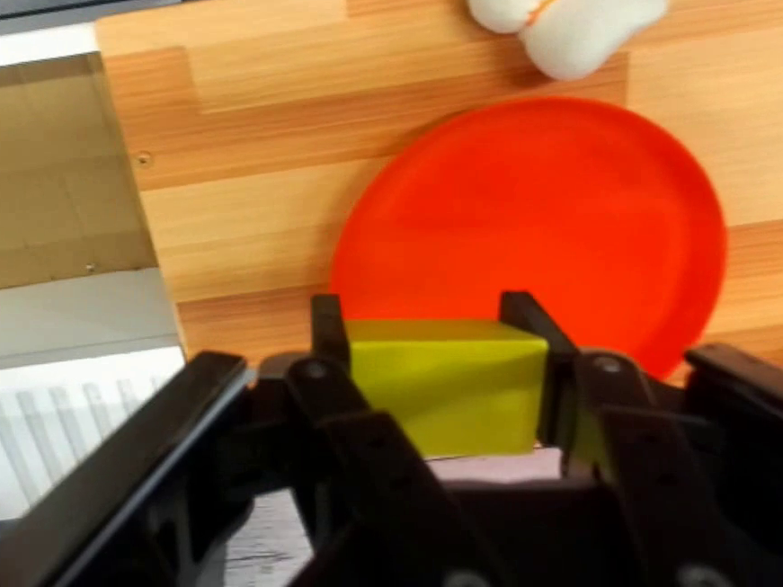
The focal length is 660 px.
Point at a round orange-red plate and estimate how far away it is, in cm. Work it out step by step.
Position in the image: (547, 199)
Endpoints: (367, 190), (724, 258)
Span in the image = √((724 − 367)² + (258 − 190)²) = 363 px
Real span ≈ 17.1 cm
Distance = focal length × real span / span in the image = 660 × 17.1 / 363 = 31.1 cm
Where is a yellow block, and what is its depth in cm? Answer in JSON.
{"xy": [450, 372], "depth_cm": 14.4}
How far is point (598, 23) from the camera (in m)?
0.242
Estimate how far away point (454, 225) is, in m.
0.313
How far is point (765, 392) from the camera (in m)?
0.115
